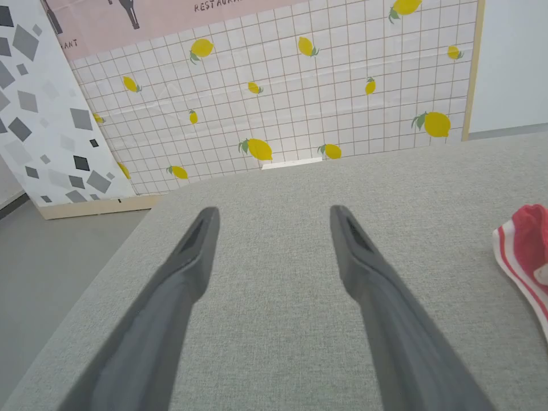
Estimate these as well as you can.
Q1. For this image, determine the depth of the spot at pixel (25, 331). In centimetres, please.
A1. 80.1 centimetres.

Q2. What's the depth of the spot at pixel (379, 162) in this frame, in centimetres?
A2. 43.6 centimetres.

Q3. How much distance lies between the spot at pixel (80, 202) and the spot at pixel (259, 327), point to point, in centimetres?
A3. 139.2 centimetres.

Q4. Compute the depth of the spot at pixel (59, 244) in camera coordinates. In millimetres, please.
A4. 1175 millimetres.

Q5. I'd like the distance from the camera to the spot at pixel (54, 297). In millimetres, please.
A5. 893 millimetres.

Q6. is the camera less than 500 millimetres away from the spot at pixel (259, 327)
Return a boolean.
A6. True

